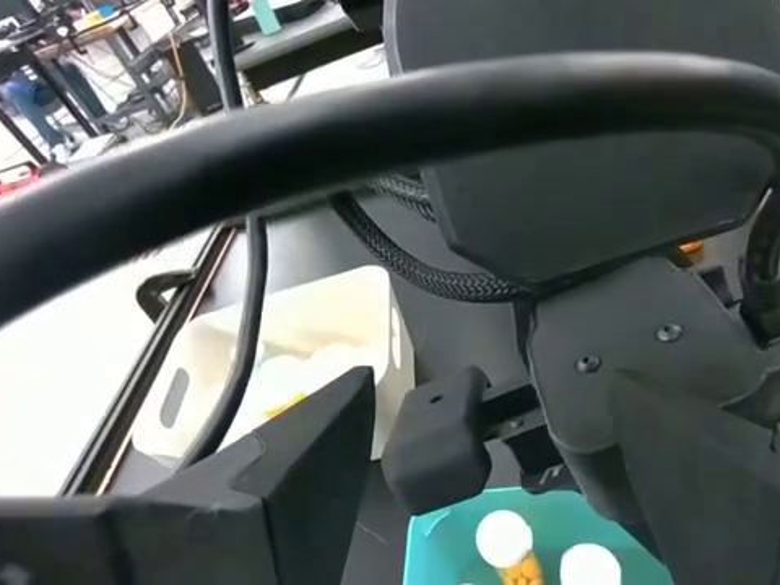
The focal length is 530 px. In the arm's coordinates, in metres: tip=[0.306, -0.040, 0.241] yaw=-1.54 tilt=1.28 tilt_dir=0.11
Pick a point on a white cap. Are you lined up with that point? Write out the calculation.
White cap: pixel (502, 530)
Spot straight below the gripper: below the picture
Error right in the picture: about -0.029 m
Error up in the picture: about 0.069 m
Picture right, in the arm's axes = (cos(yaw), sin(yaw)) = (cos(-1.54), sin(-1.54)) = (0.031, -1.000)
Picture up, in the arm's axes = (-sin(yaw), cos(yaw)) = (1.000, 0.031)
Move = error right * picture right + error up * picture up = -0.029 * (0.031, -1.000) + 0.069 * (1.000, 0.031) = (0.068, 0.031) m
Target = tip + move = (0.306, -0.040) + (0.068, 0.031) = (0.374, -0.009) m
Length of the move = sqrt(0.068^2 + 0.031^2) = 0.075 m
Lined up (within 0.02 m)? 0.075 >= 0.02, so no
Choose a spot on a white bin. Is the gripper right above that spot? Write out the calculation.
White bin: pixel (337, 314)
Spot straight below the gripper: below the picture
Error right in the picture: about -0.159 m
Error up in the picture: about 0.284 m
Picture right, in the arm's axes = (cos(yaw), sin(yaw)) = (cos(-1.54), sin(-1.54)) = (0.031, -1.000)
Picture up, in the arm's axes = (-sin(yaw), cos(yaw)) = (1.000, 0.031)
Move = error right * picture right + error up * picture up = -0.159 * (0.031, -1.000) + 0.284 * (1.000, 0.031) = (0.279, 0.168) m
Target = tip + move = (0.306, -0.040) + (0.279, 0.168) = (0.585, 0.128) m
Length of the move = sqrt(0.279^2 + 0.168^2) = 0.326 m
Lined up (within 0.02 m)? 0.326 >= 0.02, so no
